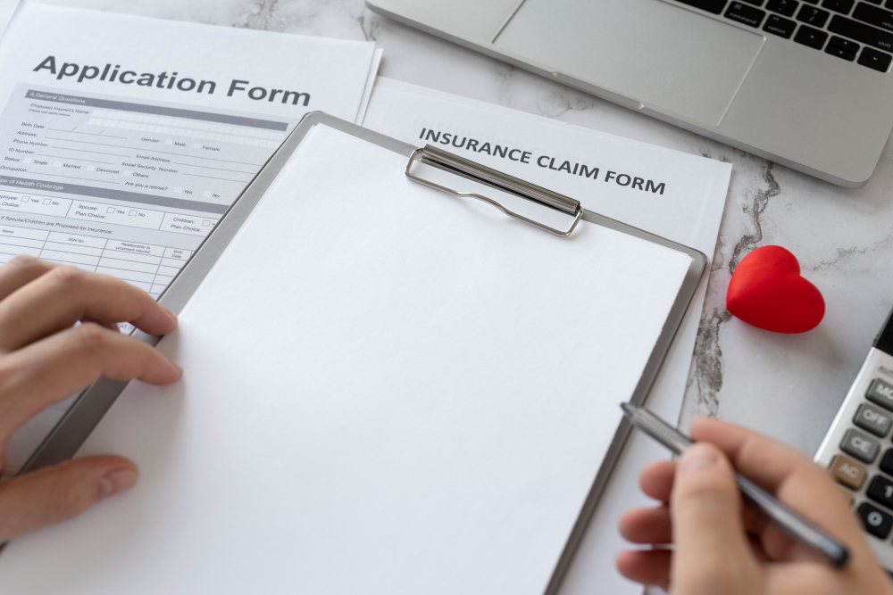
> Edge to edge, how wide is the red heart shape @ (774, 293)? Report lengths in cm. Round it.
6
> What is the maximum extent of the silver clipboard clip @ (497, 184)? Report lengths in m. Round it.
0.11
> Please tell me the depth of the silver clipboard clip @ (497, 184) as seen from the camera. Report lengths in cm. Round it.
48
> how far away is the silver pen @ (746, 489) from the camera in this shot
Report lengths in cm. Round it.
33
